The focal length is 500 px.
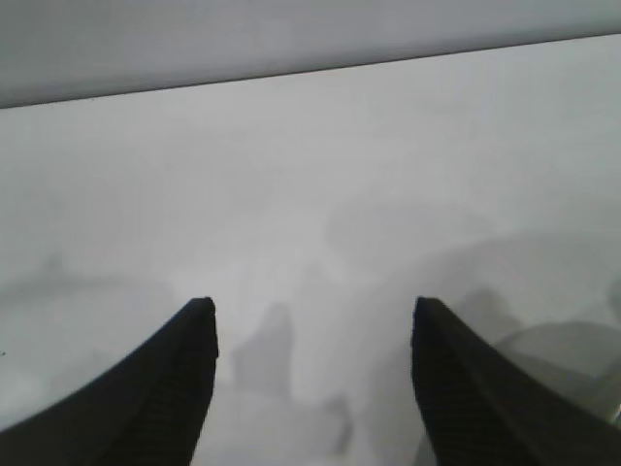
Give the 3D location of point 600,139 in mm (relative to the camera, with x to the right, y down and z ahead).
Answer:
(190, -54, 339)

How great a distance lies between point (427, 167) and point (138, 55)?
16.9 cm

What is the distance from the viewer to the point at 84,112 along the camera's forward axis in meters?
0.255

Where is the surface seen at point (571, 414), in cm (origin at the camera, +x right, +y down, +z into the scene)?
(3.8, 2.9, 7.5)

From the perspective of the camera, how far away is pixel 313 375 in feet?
0.805

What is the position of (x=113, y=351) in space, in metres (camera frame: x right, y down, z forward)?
(-0.091, 0.059, 0.226)

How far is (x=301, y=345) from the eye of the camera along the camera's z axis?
0.248 meters

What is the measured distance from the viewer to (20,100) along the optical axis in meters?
0.253

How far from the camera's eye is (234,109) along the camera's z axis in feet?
0.907

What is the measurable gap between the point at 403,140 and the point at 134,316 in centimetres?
17.7

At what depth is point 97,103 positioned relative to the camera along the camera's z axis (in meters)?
0.257

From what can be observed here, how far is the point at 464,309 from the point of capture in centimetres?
27.7

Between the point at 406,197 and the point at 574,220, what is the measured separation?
0.370 ft

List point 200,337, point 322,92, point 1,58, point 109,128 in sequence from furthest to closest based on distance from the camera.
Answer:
point 322,92, point 109,128, point 1,58, point 200,337

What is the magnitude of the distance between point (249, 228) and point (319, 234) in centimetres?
3.7

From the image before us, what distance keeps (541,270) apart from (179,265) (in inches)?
8.13

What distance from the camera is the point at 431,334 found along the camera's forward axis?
10.7 centimetres

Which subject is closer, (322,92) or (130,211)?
(130,211)

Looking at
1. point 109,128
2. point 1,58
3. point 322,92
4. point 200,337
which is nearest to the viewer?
point 200,337

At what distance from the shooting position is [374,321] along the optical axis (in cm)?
26.1

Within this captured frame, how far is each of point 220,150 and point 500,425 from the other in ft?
0.721

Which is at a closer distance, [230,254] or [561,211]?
[230,254]
